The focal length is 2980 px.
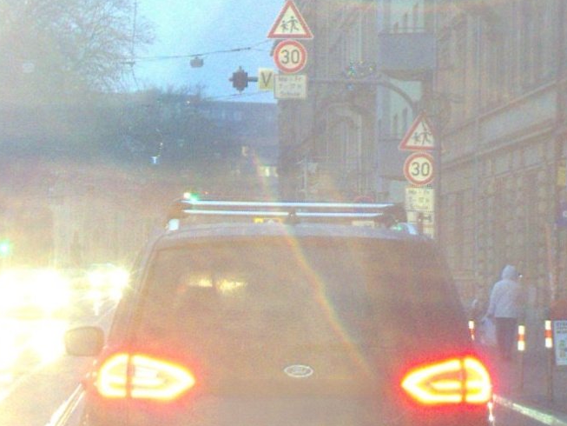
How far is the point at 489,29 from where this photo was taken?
175ft

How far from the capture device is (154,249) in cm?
1196

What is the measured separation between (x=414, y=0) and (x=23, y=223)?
4180 cm

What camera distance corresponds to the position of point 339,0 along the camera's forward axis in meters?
53.4

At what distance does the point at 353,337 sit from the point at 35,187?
1.41 meters

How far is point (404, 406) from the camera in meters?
11.9

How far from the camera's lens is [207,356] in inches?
468

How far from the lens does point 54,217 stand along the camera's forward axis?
12.0 metres

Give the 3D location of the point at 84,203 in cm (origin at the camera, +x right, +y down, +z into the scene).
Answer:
(-80, -4, 1195)

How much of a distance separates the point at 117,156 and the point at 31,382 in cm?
96

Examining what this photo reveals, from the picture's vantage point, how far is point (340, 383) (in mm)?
11859

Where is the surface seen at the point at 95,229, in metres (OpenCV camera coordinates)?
(-0.75, 0.06, 11.91)

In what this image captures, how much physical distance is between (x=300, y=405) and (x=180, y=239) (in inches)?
32.5

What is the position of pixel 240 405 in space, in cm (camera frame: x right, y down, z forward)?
(-17, 77, 1199)

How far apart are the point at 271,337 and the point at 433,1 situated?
41814 mm

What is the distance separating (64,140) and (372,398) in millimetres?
1604

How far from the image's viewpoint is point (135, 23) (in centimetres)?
5337

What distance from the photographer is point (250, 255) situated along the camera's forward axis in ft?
39.0
